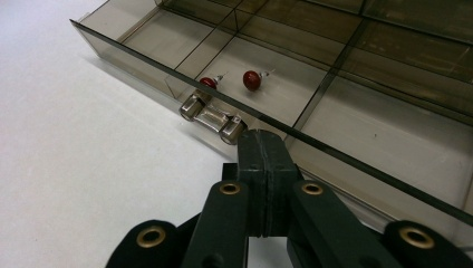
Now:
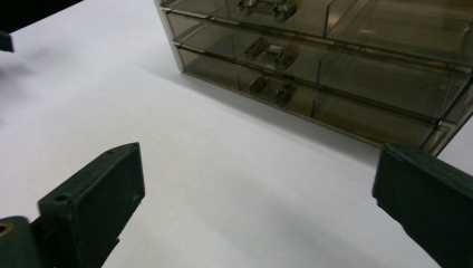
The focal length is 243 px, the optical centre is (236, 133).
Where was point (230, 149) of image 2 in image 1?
hidden
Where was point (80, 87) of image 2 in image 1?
[22, 27]
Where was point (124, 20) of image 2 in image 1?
out of view
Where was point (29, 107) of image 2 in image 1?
out of view
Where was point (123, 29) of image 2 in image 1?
out of view
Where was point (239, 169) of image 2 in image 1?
hidden
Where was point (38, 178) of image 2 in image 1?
out of view
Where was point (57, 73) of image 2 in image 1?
out of view
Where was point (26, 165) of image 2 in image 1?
out of view
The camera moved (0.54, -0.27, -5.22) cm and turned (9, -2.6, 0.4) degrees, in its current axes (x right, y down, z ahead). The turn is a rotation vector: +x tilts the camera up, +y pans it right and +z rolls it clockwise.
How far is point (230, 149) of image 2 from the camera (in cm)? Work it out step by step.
Same point in image 1: hidden, so can't triangulate
Depth: about 18.9 cm
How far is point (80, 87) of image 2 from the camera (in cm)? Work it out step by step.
Same point in image 1: (22, 27)
Lens distortion: small
Corrected for the turn = (22, 27) rotated by (-9, 2.6, -0.4) degrees = (50, 74)
Shift in x = 50 - 80 = -30 px
Pixels from centre = 50 - 236 = -186 px
Depth = (focal length * move right - pixels from centre * move ahead) / shift = (243 * 0.54 - (-186) * (-5.22)) / (-30) = (131.22 - 970.92) / (-30) = -839.7 / (-30) = 28.0 cm
